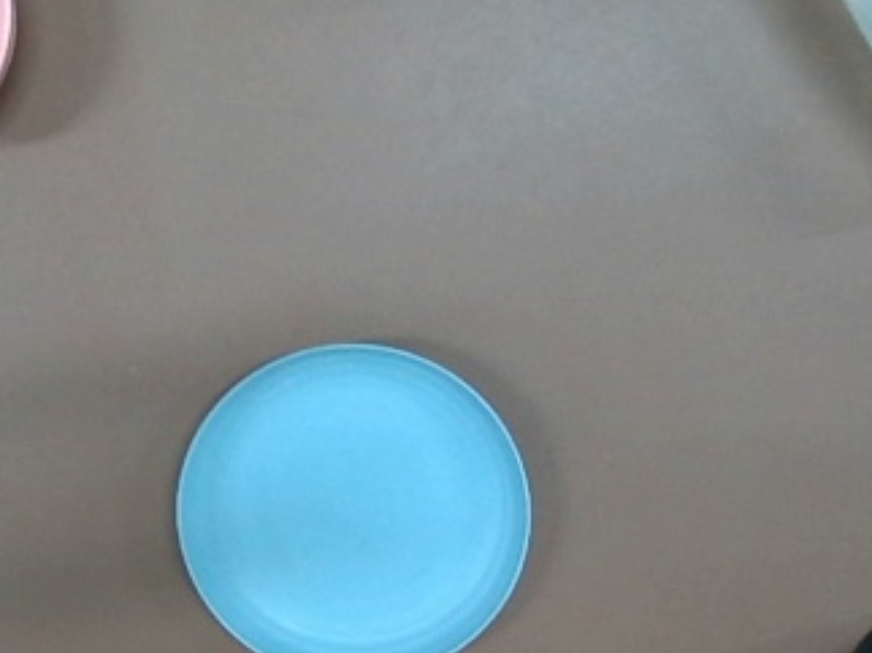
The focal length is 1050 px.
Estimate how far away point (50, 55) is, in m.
0.561
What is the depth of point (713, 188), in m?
0.567
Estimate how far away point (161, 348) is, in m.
0.596
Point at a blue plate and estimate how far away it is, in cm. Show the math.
Location: (356, 516)
Endpoints: (231, 391), (474, 634)
Size in pixels = √((474 - 231)² + (634 - 391)²) = 344 px
True size ≈ 20.0 cm
Depth = focal length · true size / size in pixels = 1050 · 20.0 / 344 = 61.0 cm
